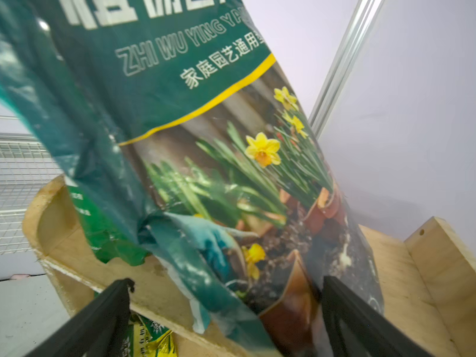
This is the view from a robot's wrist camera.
**Looking through the wrist camera, do I go up or down to face the tall dark green fertilizer bag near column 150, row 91 head-on?**
As shown by the wrist cam, the gripper reaches the tall dark green fertilizer bag in aim by moving up.

**What's the distance from my viewpoint to the tall dark green fertilizer bag (inches)?**
From the look of it, the tall dark green fertilizer bag is 3.9 in from the camera.

**How far should you strafe to line up with the tall dark green fertilizer bag (inches)?**
To line the gripper up with the tall dark green fertilizer bag, it needs to move 1.5 in left.

